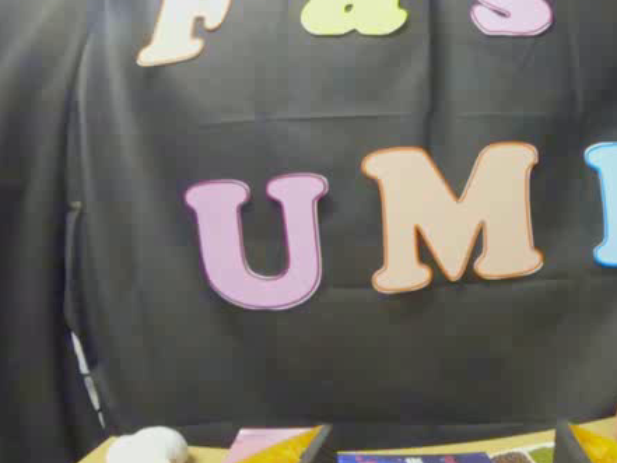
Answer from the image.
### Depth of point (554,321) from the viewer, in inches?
It's 33.6 inches away.

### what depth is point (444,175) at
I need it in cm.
Looks like 90.5 centimetres.

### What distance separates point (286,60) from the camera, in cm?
The depth is 98.3 centimetres.

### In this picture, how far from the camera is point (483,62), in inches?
I'd estimate 35.4 inches.

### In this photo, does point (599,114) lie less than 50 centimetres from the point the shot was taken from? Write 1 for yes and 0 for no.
0

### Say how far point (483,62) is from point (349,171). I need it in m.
That's roughly 0.409 metres.

